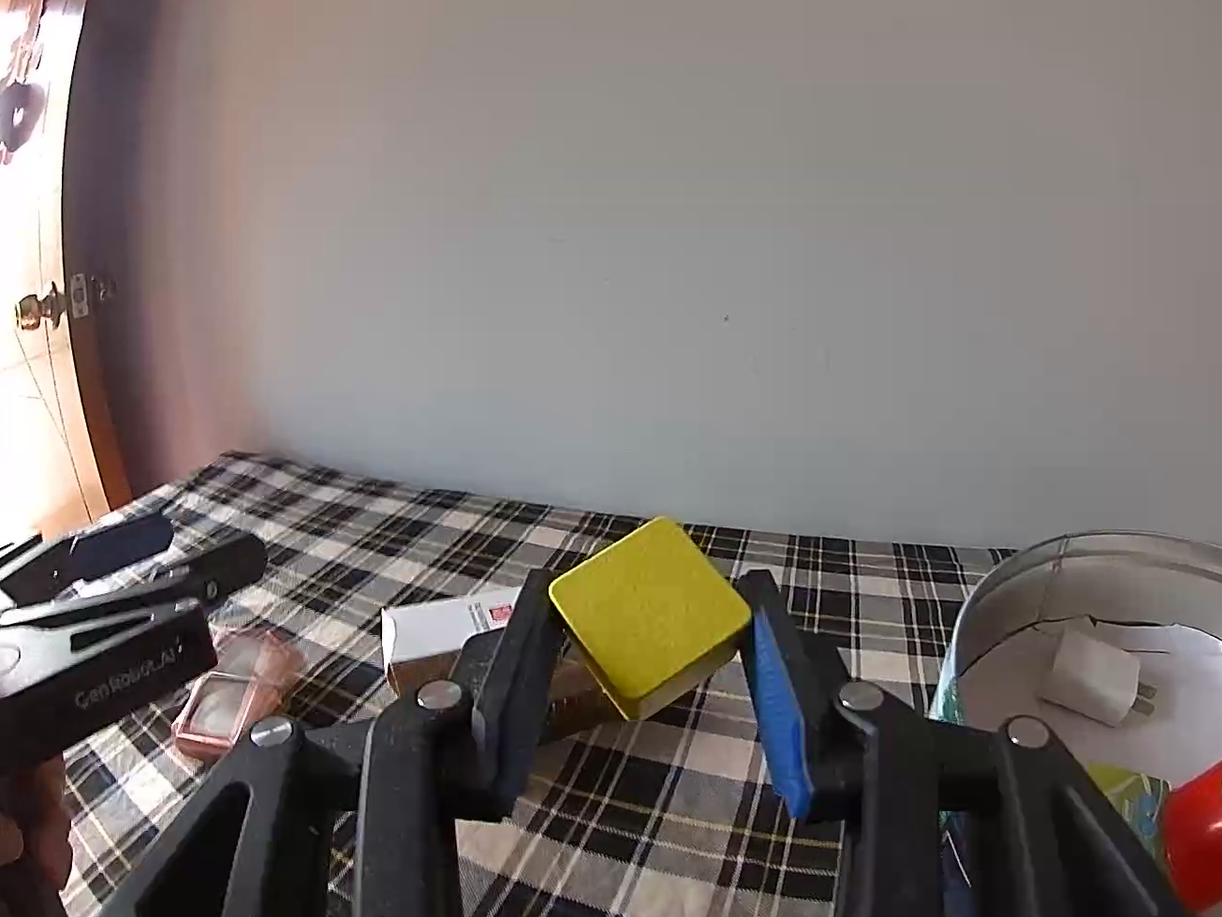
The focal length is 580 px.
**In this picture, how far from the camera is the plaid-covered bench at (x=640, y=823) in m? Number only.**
0.168

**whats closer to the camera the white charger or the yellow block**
yellow block

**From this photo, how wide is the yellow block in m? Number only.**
0.029

